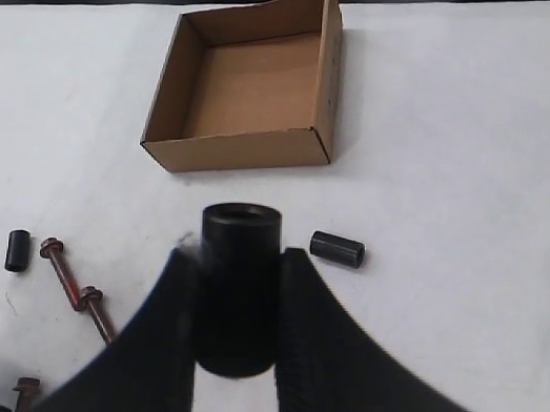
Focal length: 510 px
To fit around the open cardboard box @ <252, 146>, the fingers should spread one hundred fifty-eight millimetres.
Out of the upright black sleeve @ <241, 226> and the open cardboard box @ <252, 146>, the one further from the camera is the open cardboard box.
